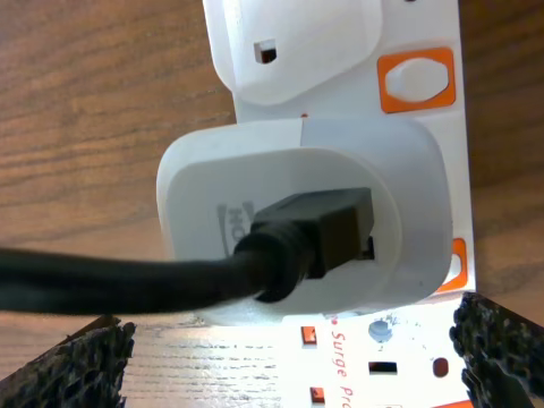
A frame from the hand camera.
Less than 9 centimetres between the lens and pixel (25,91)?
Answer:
no
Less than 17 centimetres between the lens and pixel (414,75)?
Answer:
yes
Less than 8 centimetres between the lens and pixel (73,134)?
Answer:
no
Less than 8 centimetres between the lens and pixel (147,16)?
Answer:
no
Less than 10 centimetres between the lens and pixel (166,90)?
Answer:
no
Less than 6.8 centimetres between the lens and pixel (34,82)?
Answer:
no
